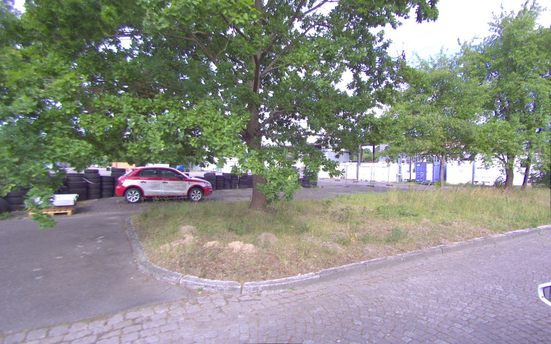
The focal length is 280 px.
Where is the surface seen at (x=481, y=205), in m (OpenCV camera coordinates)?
(7.13, 1.04, 9.85)

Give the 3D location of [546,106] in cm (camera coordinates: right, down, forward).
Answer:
(1357, -327, 1426)

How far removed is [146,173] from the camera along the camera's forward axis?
1168 centimetres

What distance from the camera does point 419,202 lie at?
387 inches

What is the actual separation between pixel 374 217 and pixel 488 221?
10.5 ft

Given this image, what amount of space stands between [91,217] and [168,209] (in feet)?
7.05

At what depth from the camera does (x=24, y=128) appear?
3.32 m

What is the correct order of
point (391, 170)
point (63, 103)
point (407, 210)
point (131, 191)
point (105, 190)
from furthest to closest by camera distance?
point (391, 170) → point (105, 190) → point (131, 191) → point (407, 210) → point (63, 103)

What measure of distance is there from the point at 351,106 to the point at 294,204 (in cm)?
475

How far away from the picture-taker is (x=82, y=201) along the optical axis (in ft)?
35.8

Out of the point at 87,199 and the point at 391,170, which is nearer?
the point at 87,199

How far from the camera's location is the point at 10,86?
3540 mm

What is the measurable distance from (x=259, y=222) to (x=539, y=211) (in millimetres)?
10218

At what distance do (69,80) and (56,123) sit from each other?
0.59m

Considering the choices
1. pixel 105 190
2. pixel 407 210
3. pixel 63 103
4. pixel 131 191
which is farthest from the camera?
pixel 105 190

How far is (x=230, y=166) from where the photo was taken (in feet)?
11.9

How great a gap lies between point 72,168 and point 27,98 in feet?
2.96

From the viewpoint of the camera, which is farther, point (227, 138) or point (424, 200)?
point (424, 200)

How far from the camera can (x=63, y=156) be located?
3.53 m

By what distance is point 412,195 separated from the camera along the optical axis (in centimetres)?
1098

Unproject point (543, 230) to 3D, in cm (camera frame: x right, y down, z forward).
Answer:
(773, 156, 822)

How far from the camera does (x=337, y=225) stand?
21.9 feet

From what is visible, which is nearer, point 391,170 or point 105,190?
point 105,190
